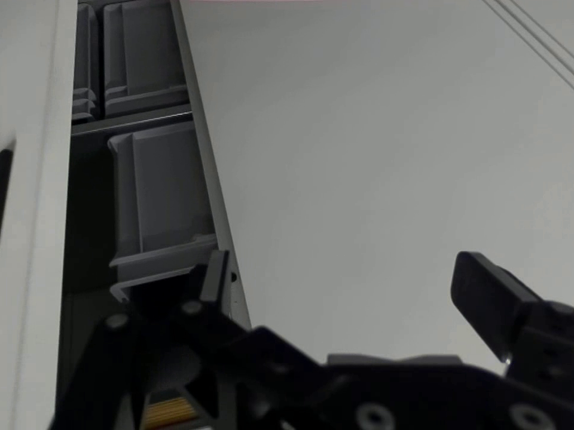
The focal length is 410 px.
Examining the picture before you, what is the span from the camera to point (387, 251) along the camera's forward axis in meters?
0.550

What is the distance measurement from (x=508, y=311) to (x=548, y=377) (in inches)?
1.73

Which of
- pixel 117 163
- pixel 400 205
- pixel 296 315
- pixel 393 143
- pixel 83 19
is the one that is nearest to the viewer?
pixel 296 315

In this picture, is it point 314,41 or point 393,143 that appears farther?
point 314,41

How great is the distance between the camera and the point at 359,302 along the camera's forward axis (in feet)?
1.678

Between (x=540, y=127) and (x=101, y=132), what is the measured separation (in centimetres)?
75.7

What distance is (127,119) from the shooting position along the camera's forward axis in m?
0.779

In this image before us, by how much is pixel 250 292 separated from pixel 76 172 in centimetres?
53.6

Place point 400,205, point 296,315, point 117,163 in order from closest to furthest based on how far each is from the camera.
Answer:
point 296,315 < point 400,205 < point 117,163

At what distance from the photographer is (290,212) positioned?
1.909 feet

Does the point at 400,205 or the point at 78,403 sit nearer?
the point at 78,403

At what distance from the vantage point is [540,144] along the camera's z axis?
25.61 inches

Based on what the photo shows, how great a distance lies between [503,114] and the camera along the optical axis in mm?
686

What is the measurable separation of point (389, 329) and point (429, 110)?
0.382m

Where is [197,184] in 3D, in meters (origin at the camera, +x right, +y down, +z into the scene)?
(-0.157, -0.053, 0.705)

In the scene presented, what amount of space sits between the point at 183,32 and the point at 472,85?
0.554 metres

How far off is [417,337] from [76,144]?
69.4cm

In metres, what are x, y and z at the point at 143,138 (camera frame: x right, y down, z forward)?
(-0.275, -0.148, 0.769)

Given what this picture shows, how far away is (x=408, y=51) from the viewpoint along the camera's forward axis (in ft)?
2.545

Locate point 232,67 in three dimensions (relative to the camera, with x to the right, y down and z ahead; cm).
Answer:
(-10.1, -27.5, 75.4)

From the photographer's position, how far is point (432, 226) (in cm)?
57.2

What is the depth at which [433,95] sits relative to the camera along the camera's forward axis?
2.331ft

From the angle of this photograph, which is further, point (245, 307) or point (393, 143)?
point (393, 143)
